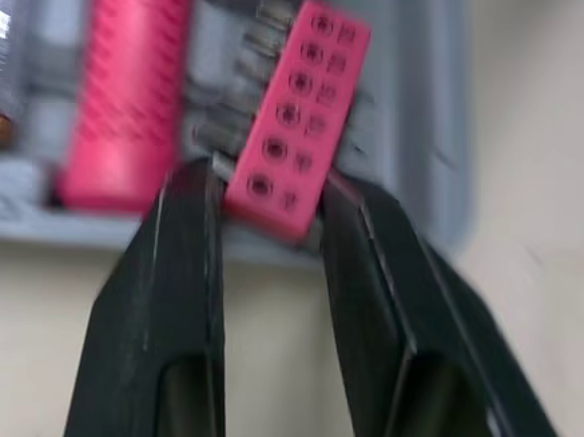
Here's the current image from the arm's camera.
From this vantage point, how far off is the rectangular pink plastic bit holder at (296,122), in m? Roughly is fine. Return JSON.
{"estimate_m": 0.10}
